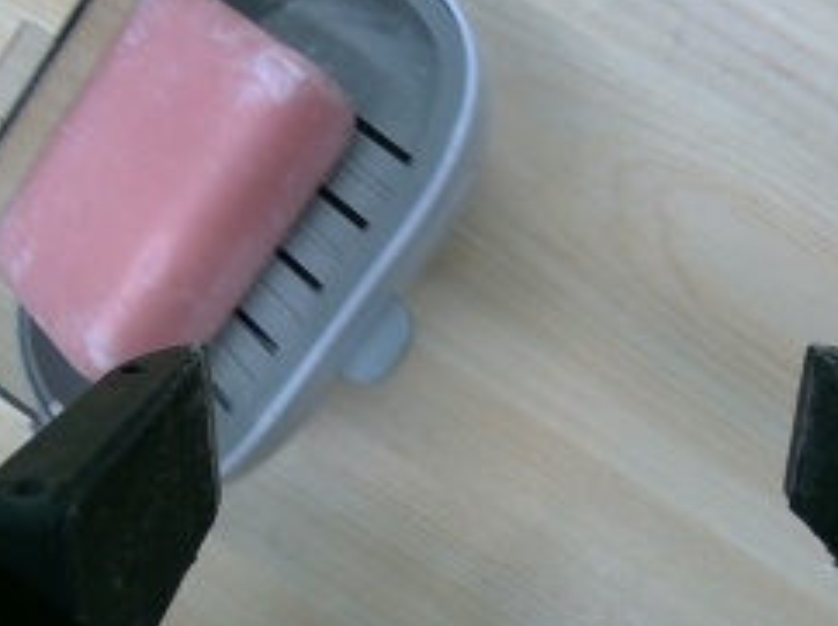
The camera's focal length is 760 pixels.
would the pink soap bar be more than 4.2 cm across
yes
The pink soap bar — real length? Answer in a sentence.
Tip to tip, the pink soap bar measures about 8.8 cm.
